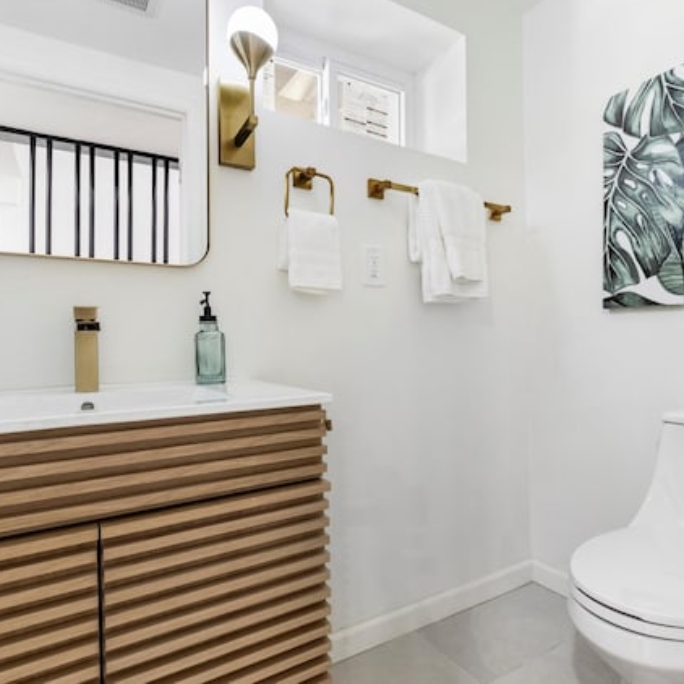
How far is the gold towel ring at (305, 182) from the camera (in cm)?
148.1
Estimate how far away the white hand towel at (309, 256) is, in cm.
142.1
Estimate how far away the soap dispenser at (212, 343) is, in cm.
128.6
